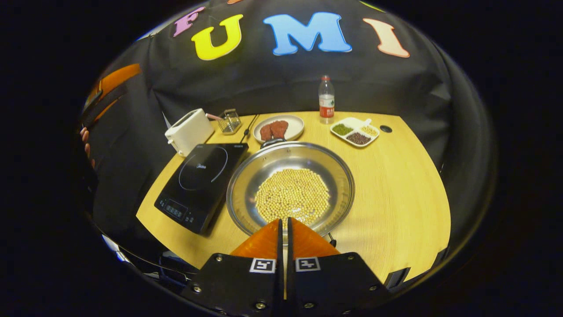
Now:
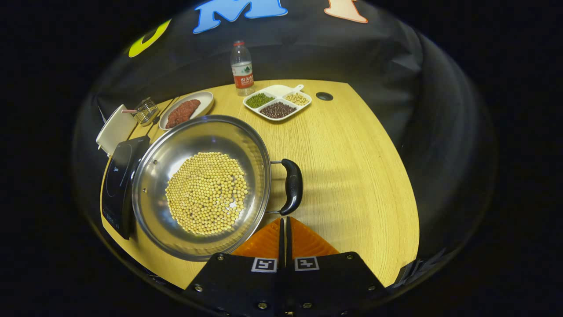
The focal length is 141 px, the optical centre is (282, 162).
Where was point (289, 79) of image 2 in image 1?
[356, 111]
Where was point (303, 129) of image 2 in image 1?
[377, 155]
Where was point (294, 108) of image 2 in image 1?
[369, 138]
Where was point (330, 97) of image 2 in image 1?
[390, 130]
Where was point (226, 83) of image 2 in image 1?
[307, 110]
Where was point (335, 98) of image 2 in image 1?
[393, 131]
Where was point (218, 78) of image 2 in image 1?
[299, 104]
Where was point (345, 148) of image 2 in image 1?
[404, 168]
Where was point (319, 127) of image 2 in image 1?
[387, 153]
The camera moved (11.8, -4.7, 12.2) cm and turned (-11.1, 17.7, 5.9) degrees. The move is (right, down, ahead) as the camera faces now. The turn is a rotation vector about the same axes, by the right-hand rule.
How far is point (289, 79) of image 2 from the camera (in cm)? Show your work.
In image 1: (356, 111)
Lens distortion: too large to triangulate
Estimated depth ≈ 46.2 cm
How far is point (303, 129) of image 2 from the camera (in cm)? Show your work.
In image 1: (377, 155)
Lens distortion: too large to triangulate
Estimated depth ≈ 29.6 cm
